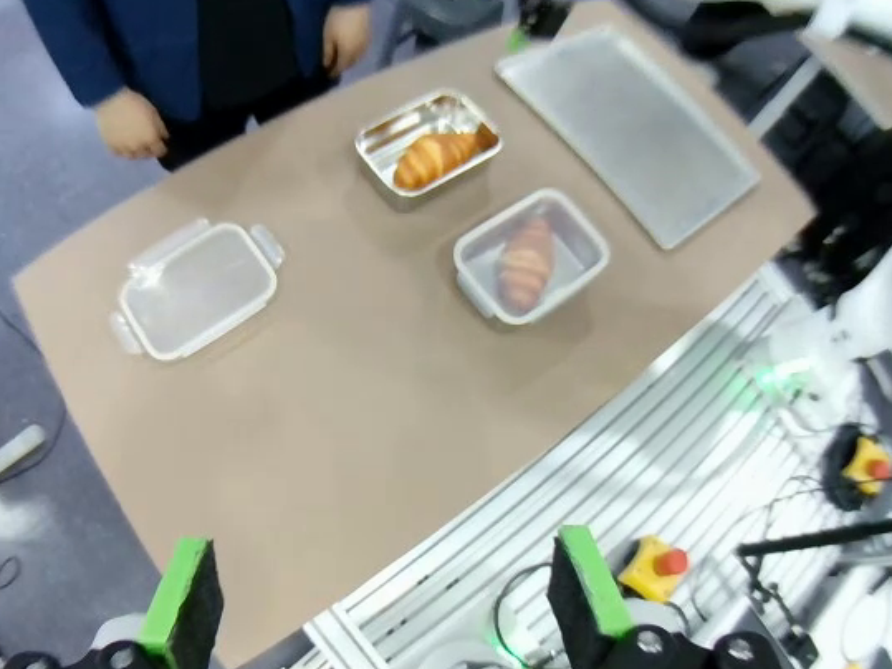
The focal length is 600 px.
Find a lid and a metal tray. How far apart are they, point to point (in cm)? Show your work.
Lid: at (199, 283), depth ~ 73.2 cm
Metal tray: at (431, 141), depth ~ 77.1 cm
Gap across the image ~ 36.0 cm
Depth gap = 77.1 - 73.2 = 3.9 cm
Total distance = sqrt(gap across the image**2 + depth gap**2) = sqrt(36.0**2 + 3.9**2) = 36.2 cm
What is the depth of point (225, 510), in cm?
66.6
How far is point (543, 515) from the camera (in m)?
0.83
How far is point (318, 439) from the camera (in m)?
0.70
